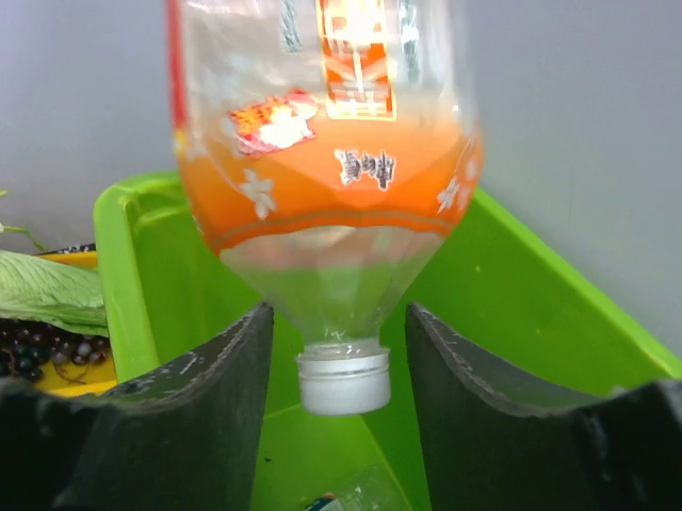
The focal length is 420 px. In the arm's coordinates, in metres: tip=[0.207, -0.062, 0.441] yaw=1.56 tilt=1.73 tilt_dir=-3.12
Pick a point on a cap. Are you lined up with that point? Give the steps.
Cap: at (344, 385)
Where the gripper would land, going straight down: (340, 314)
Error right in the image ≈ 0.002 m
Error up in the image ≈ -0.027 m
Image right, in the arm's axes = (cos(yaw), sin(yaw)) = (cos(1.56), sin(1.56)) = (0.011, 1.000)
Image up, in the arm's axes = (-sin(yaw), cos(yaw)) = (-1.000, 0.011)
Move = error right · image right + error up · image up = 0.002 · (0.011, 1.000) + (-0.027) · (-1.000, 0.011) = (0.027, 0.002) m
Target = tip + move = (0.207, -0.062) + (0.027, 0.002) = (0.234, -0.060) m
Length of the move = √(0.027² + 0.002²) = 0.027 m
Lined up (within 0.02 m)? 0.027 ≥ 0.02, so no
